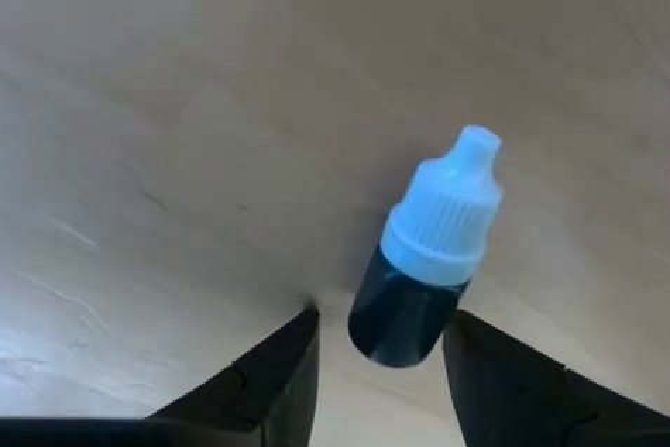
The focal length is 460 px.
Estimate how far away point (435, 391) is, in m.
0.13
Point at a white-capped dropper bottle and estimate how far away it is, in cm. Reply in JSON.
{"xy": [429, 253], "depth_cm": 7.7}
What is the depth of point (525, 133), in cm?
7.8
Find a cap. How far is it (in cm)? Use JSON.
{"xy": [442, 217], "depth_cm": 7.4}
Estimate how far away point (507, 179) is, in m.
0.08
